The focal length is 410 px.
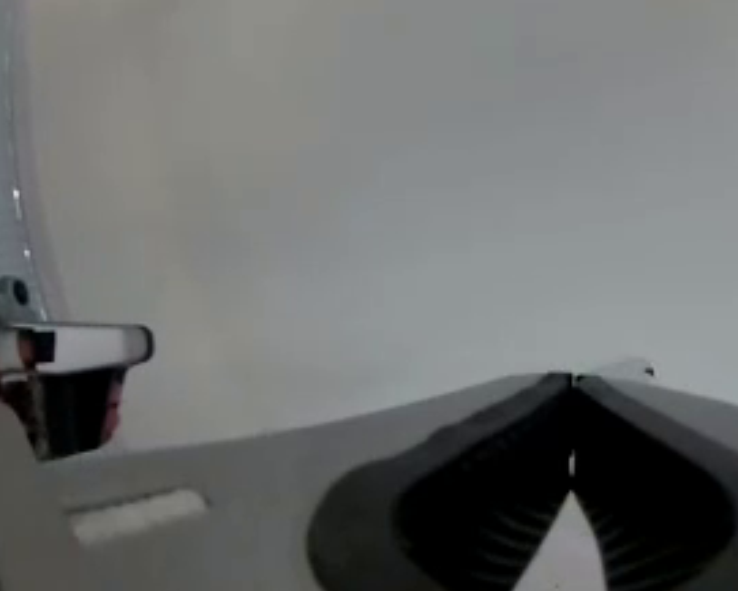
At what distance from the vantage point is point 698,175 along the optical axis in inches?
12.20

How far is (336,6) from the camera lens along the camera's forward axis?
515 millimetres

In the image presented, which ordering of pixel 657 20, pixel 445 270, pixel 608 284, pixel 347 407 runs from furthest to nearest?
pixel 347 407 > pixel 445 270 > pixel 608 284 > pixel 657 20

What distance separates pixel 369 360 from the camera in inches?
27.31

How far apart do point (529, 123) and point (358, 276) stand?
340 mm

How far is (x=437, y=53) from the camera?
44.4cm

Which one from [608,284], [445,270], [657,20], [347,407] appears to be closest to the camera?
[657,20]

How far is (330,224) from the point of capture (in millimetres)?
641

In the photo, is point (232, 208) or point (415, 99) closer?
point (415, 99)

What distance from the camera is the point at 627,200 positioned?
36.7 centimetres

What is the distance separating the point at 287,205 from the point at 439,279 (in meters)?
0.284

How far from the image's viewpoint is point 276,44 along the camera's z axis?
605mm

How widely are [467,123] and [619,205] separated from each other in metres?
0.206

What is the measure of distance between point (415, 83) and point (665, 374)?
47.7cm

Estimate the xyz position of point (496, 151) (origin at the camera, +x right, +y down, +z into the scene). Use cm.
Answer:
(13.9, -16.4, 44.1)

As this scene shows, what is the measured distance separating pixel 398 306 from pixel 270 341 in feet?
1.022

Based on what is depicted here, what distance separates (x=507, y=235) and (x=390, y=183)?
175mm

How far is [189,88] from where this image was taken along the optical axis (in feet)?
2.526

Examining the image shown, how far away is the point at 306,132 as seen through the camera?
615 millimetres

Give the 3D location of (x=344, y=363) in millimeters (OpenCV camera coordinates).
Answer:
(-41, 110, 731)

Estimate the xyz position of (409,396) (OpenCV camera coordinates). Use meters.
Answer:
(0.057, 0.155, 0.666)

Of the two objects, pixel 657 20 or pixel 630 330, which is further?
pixel 630 330

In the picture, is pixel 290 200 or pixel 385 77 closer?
pixel 385 77
